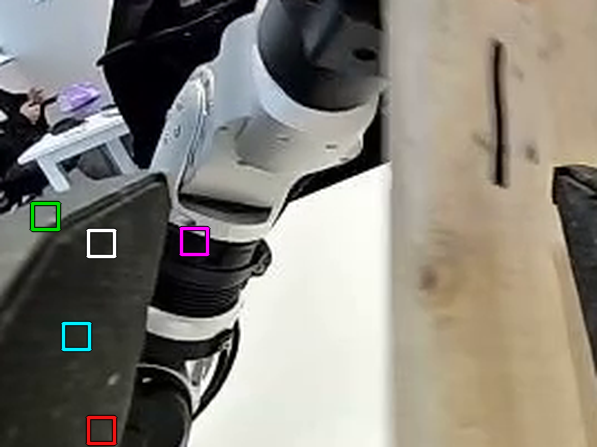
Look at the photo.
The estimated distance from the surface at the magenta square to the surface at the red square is 23.2 cm.
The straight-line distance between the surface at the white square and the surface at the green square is 0.7 cm.
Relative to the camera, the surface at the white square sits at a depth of 8.0 cm.
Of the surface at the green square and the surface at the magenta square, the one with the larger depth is the surface at the magenta square.
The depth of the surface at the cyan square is 7.6 cm.
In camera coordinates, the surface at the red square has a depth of 8.4 cm.
